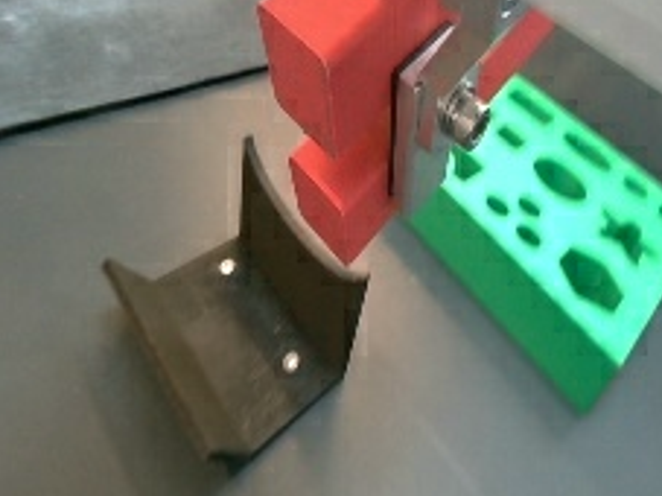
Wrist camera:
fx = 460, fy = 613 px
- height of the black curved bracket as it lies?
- 2.4 inches
